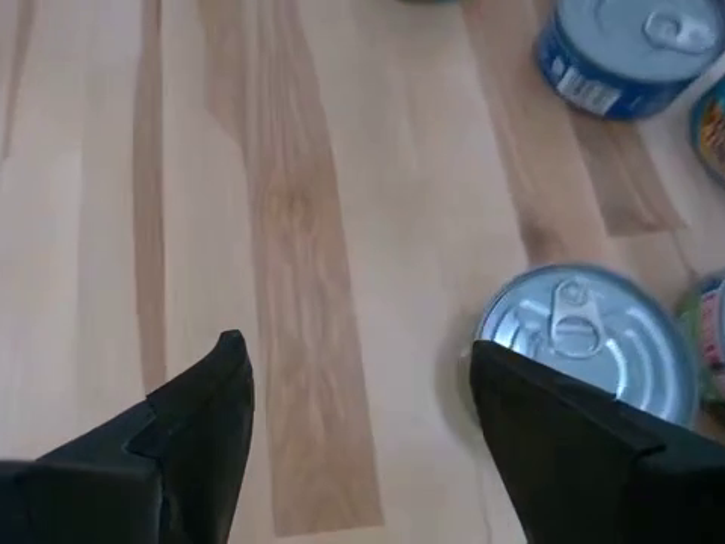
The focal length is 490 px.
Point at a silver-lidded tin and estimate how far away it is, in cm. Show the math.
Position in the image: (582, 339)
Edges: (503, 287), (693, 370)
Span in the image = √((693 − 503)² + (370 − 287)²) = 207 px
Physical span ≈ 7.8 cm
Distance = focal length × physical span ÷ span in the image = 490 × 7.8 ÷ 207 = 18.5 cm
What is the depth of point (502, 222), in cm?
24.7
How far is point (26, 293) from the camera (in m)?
0.239
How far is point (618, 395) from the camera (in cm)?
19.0
